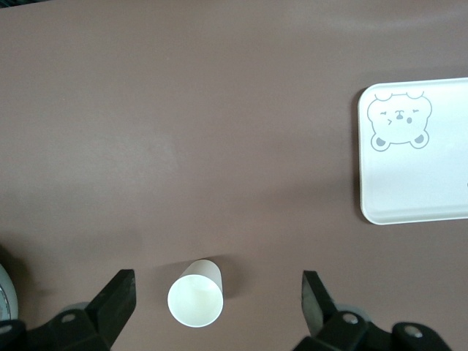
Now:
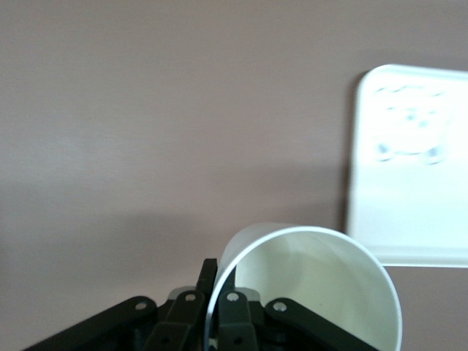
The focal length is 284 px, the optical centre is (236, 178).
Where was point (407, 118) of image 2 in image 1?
[397, 118]
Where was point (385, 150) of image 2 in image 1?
[382, 143]
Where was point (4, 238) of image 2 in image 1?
[140, 230]
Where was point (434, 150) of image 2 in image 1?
[420, 137]
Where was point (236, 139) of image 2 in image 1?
[276, 150]
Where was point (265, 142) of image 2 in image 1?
[296, 149]
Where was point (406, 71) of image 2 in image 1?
[393, 84]
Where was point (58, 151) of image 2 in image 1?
[164, 172]
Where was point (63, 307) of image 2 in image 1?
[180, 269]
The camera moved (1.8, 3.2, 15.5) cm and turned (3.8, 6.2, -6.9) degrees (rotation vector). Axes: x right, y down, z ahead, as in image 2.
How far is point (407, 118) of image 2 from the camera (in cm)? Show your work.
Same point in image 1: (397, 118)
Lens distortion: small
Without the rotation = (397, 118) rotated by (-3.8, -6.2, 6.9) degrees = (362, 157)
Parallax in x = 362 - 407 = -45 px
Pixels from centre = 362 - 236 = 126 px
Depth = (focal length × move right - pixels from centre × move ahead) / parallax = (284 × 1.8 - 126 × 15.5) / (-45) = (511.2 - 1953) / (-45) = -1441.8 / (-45) = 32.0 cm
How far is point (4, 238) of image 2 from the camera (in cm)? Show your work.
Same point in image 1: (140, 230)
Lens distortion: small
Without the rotation = (140, 230) rotated by (-3.8, -6.2, 6.9) degrees = (96, 238)
Parallax in x = 96 - 4 = 92 px
Pixels from centre = 96 - 236 = -140 px
Depth = (focal length × move right - pixels from centre × move ahead) / parallax = (284 × 1.8 - (-140) × 15.5) / 92 = (511.2 - (-2170)) / 92 = 2681.2 / 92 = 29.1 cm
